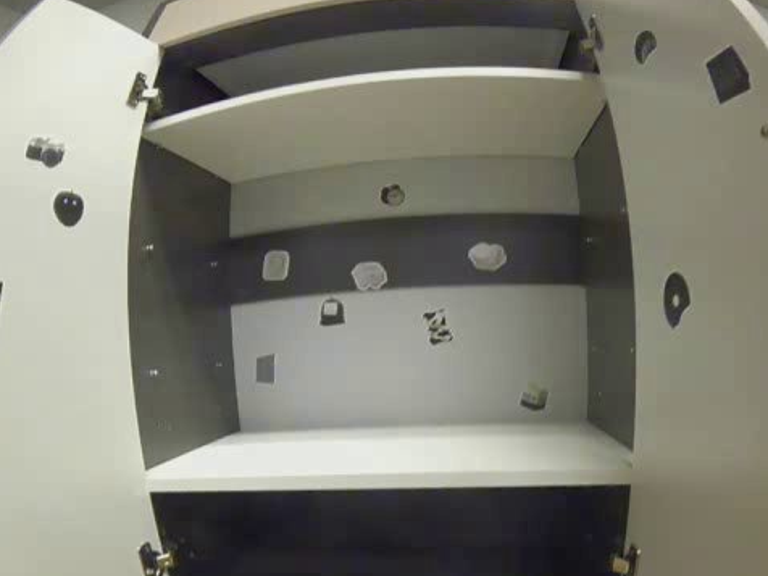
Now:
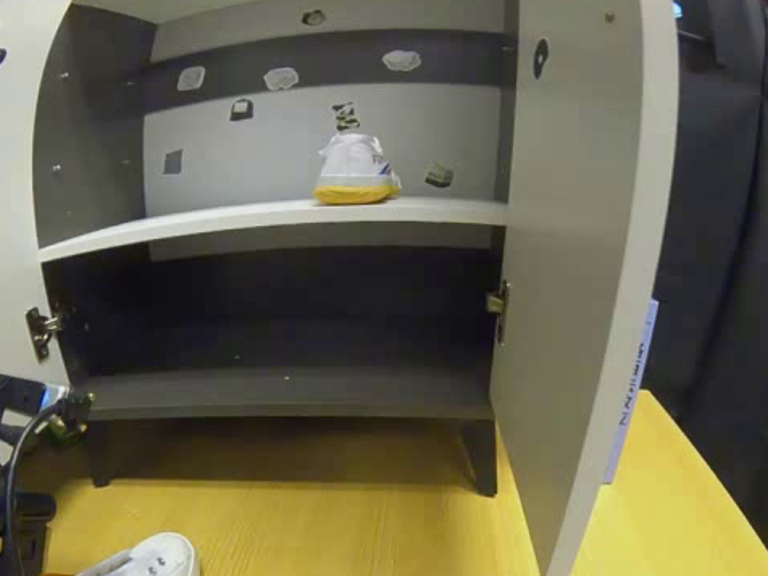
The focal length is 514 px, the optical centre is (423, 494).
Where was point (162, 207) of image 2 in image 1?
[257, 422]
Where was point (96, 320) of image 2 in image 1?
[199, 546]
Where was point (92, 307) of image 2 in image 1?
[196, 534]
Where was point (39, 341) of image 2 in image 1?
out of view
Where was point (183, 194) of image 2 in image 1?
[278, 409]
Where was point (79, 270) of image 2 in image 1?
[188, 501]
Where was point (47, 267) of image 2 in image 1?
[156, 497]
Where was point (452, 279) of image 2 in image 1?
[553, 510]
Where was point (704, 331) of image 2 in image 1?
out of view
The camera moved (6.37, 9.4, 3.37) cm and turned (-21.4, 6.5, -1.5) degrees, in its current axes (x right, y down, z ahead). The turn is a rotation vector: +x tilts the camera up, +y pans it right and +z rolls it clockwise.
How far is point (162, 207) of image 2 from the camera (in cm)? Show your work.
Match in image 1: (257, 422)
Lens distortion: too large to triangulate
Estimated depth ≈ 55.9 cm
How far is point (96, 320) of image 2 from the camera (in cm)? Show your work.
Match in image 1: (199, 546)
Lens distortion: too large to triangulate
Estimated depth ≈ 49.6 cm
